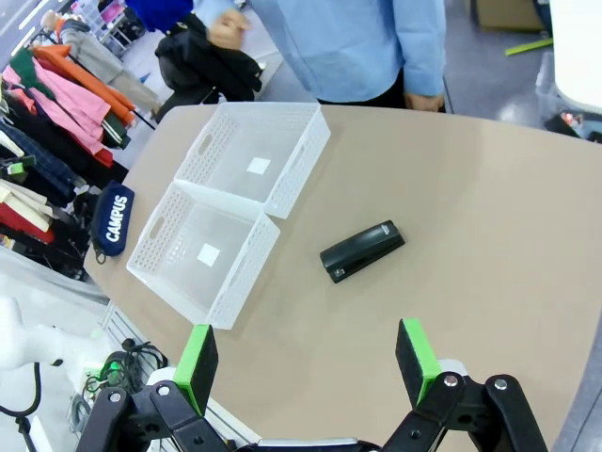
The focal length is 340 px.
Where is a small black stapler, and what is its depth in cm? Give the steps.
Pixel: (352, 254)
Opposite edges: (326, 269), (397, 229)
Span in the image = √((397 − 326)² + (269 − 229)²) = 81 px
Actual span ≈ 11.1 cm
Depth = focal length × actual span / span in the image = 340 × 11.1 / 81 = 46.6 cm
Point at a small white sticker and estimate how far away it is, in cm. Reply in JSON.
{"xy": [258, 165], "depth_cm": 69.2}
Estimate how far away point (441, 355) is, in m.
0.386
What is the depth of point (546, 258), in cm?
36.3
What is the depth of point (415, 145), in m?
0.529
